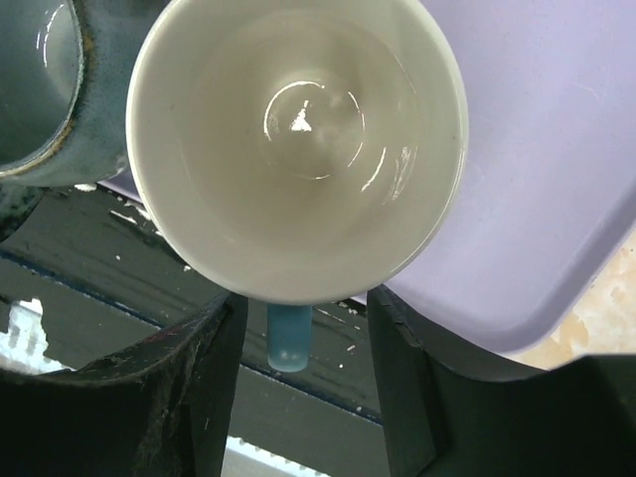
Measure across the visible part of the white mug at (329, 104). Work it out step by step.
Real size ~ 8.1 cm
Edges: (168, 242), (432, 18)
Size in the image = sqrt((432 - 168)**2 + (242 - 18)**2) = 346 px
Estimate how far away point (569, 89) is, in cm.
18.1
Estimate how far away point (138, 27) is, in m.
0.119
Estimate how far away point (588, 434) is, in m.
0.042
